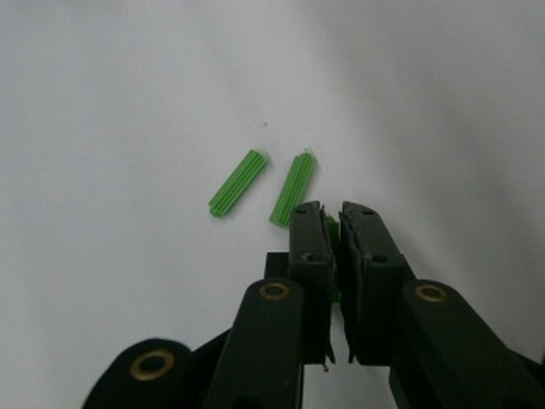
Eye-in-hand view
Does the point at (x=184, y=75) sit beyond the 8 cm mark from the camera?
yes

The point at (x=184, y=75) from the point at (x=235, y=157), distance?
4.0 cm

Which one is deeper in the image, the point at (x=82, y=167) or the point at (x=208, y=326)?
the point at (x=82, y=167)

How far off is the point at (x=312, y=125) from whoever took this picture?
12.6 cm

